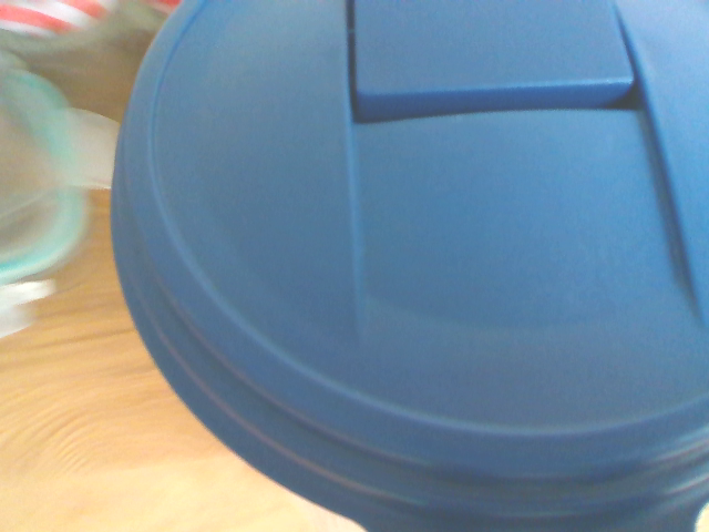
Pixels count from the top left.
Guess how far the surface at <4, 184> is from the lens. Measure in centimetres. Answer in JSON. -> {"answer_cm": 34.0}
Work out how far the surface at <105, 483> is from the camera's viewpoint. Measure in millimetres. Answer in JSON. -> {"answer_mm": 351}
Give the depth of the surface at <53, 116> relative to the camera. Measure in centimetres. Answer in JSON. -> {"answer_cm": 35.6}
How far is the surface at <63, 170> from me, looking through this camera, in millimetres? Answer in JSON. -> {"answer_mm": 344}
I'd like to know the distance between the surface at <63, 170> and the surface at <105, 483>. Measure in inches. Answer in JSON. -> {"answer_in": 6.4}
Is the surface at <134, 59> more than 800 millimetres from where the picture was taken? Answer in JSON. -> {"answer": false}
